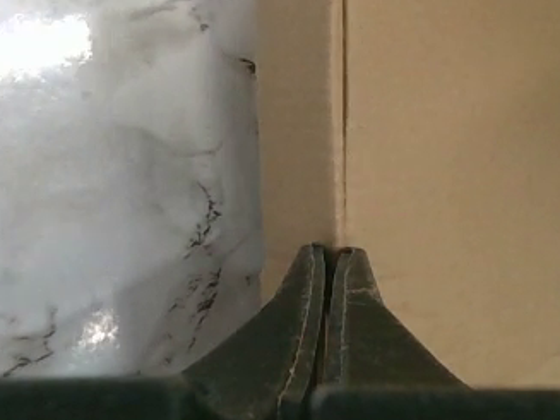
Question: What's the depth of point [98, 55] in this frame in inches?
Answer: approximately 7.2 inches

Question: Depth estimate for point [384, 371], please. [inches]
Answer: approximately 3.2 inches

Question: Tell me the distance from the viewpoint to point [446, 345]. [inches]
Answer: approximately 6.7 inches

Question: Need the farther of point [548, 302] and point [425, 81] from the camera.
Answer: point [548, 302]

